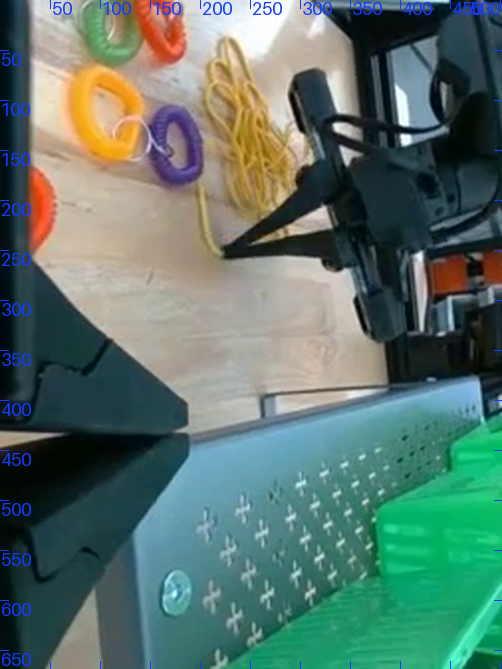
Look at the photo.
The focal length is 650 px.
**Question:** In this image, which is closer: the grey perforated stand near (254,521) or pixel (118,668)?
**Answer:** pixel (118,668)

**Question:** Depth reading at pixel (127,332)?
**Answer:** about 14 inches

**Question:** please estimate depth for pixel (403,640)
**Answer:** about 5 inches

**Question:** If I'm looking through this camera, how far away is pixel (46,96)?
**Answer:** about 13 inches

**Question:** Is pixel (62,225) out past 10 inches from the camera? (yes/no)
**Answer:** yes

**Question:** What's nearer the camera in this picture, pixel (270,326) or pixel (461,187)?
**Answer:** pixel (461,187)

